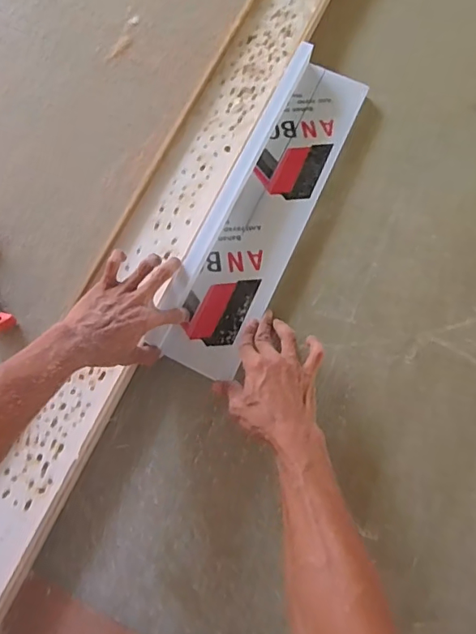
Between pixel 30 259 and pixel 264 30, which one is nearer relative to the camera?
pixel 30 259

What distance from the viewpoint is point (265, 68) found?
29.20 inches

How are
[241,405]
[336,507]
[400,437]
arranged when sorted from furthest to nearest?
[400,437] > [241,405] > [336,507]

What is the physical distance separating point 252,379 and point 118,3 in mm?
655

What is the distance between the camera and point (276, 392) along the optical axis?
1.792 ft

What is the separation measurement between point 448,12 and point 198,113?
440 millimetres

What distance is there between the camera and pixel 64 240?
0.666 m

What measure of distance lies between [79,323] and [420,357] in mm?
430

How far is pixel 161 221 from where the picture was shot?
67.0 cm

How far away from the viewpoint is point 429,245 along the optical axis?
70.2 cm

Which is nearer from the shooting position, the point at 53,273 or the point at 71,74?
the point at 53,273

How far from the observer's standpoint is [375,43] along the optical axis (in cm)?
77.6

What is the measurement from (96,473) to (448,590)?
41.2cm

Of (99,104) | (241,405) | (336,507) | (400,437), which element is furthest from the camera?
(99,104)

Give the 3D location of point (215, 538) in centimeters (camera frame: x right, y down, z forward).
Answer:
(-2.9, 25.5, 58.9)

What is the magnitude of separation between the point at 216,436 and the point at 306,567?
0.213 metres

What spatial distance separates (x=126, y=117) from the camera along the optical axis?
2.365 ft

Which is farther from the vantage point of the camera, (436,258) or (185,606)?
(436,258)

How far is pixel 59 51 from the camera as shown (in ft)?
2.419

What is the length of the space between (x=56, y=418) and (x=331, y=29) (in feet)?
2.297

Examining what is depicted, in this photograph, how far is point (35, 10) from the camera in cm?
75.6

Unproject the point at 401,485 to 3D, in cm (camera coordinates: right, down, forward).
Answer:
(18.8, 19.6, 61.9)

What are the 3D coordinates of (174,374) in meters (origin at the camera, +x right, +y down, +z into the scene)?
(-0.082, 0.072, 0.628)
